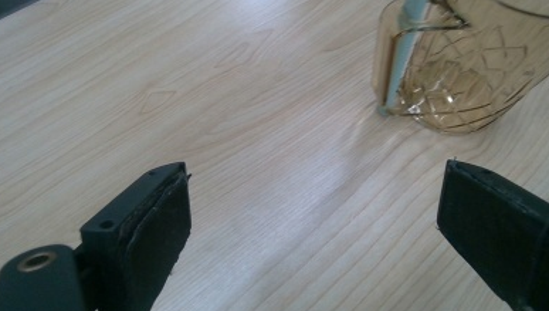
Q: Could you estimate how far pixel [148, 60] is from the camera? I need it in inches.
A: 10.3 inches
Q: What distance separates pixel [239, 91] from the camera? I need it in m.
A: 0.240 meters
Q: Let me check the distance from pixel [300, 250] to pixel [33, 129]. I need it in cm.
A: 22.0 centimeters
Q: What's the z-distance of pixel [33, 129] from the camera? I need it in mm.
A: 236 millimeters
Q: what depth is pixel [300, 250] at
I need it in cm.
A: 18.2 centimeters
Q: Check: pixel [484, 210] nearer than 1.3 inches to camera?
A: no
